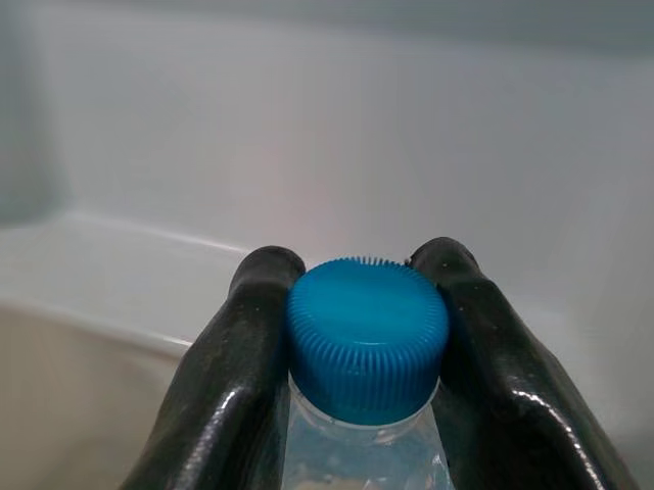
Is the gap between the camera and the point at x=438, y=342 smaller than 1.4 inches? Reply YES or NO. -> NO
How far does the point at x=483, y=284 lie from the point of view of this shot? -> Around 2.9 inches.
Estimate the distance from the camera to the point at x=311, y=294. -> It's about 2.9 inches away.
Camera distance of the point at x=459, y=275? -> Somewhere near 3.1 inches.
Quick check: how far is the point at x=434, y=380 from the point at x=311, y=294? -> Looks like 1.0 inches.
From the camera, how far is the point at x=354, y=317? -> It's about 2.7 inches away.
